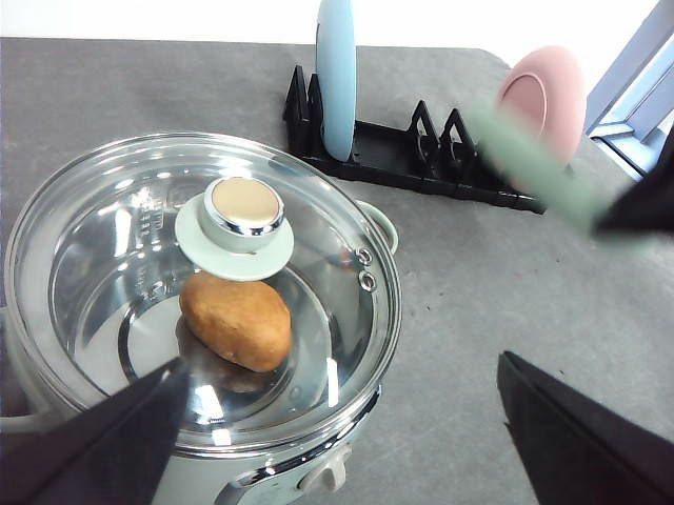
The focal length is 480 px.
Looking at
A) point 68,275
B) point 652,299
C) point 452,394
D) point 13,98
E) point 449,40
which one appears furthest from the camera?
point 449,40

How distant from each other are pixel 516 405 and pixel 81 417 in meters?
0.09

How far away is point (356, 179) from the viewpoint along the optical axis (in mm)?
652

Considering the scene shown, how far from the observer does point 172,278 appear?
0.40m

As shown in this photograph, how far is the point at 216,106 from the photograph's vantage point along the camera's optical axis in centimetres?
65.8

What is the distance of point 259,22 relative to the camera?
0.78 meters

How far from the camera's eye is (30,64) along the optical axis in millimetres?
587

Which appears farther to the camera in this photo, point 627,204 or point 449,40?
point 449,40

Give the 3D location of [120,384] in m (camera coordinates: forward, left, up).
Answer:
(0.348, 0.166, -0.096)

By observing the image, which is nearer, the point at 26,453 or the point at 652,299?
the point at 26,453

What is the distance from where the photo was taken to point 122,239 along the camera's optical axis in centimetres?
35.6

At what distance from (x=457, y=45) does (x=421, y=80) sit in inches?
8.98

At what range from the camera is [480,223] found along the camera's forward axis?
0.68m

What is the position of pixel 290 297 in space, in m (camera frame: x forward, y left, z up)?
(0.420, 0.053, -0.040)

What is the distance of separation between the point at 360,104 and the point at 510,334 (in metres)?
0.44

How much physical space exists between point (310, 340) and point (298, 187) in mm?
131

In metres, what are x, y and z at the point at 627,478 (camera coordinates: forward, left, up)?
(0.077, -0.044, -0.036)

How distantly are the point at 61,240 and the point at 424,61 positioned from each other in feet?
2.79

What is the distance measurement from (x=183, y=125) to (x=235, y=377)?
0.36 m

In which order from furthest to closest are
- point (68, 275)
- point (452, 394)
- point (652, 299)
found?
point (652, 299)
point (452, 394)
point (68, 275)

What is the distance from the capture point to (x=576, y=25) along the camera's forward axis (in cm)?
124.3

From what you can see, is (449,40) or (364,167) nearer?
(364,167)

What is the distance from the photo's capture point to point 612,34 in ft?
4.50
